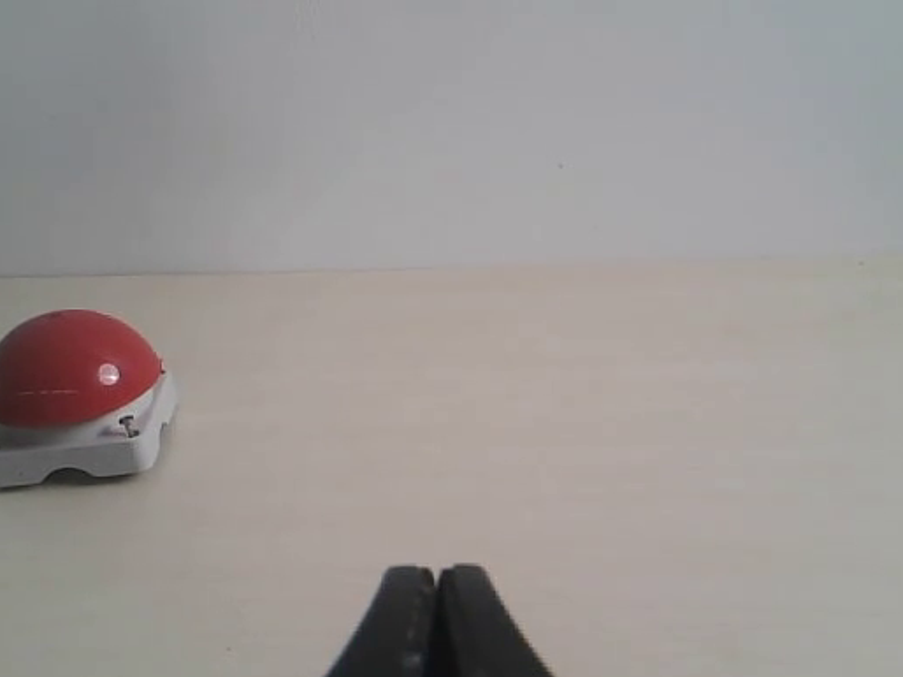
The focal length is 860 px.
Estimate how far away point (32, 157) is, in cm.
66.1
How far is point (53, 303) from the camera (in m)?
0.668
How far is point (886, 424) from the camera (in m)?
0.512
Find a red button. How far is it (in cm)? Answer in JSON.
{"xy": [65, 368], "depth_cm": 45.4}
